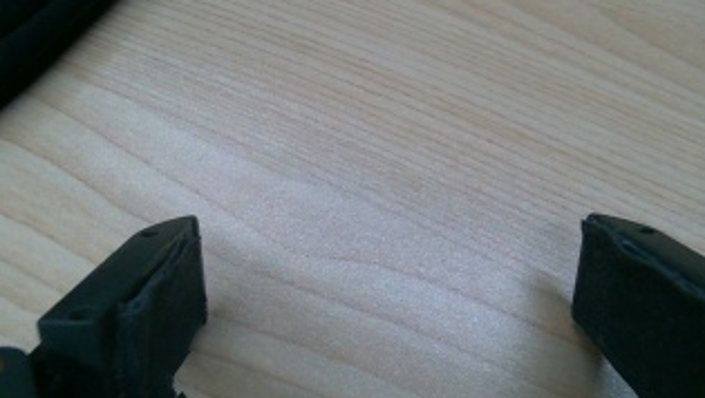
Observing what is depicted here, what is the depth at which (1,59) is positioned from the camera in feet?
0.41

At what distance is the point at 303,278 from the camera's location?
10.7 centimetres

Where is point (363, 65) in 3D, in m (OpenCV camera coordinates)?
(0.003, -0.038, 0.139)

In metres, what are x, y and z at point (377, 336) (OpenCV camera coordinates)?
(0.005, 0.029, 0.101)

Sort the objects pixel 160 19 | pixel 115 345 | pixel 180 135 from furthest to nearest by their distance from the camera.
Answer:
pixel 160 19 > pixel 180 135 > pixel 115 345

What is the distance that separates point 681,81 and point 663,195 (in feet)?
0.13

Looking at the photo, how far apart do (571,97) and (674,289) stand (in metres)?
0.08

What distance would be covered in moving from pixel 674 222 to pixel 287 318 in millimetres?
94

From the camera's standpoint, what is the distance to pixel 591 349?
100 mm

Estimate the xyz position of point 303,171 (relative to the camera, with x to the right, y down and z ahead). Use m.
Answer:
(-0.012, -0.007, 0.121)

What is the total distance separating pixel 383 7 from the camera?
0.15 meters

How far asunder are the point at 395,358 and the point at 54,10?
129 millimetres

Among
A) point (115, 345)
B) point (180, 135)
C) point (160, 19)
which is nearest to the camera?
point (115, 345)

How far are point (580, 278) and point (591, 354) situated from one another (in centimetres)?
2.1

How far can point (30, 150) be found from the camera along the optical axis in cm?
12.2

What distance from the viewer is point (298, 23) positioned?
14.7 centimetres

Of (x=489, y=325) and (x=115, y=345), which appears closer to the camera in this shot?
(x=115, y=345)

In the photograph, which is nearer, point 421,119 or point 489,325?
point 489,325

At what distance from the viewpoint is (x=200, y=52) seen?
0.461ft

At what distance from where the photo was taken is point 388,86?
0.444 ft

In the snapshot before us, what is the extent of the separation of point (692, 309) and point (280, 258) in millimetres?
76

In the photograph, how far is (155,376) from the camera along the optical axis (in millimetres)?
65

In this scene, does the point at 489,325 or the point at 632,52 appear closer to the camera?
the point at 489,325
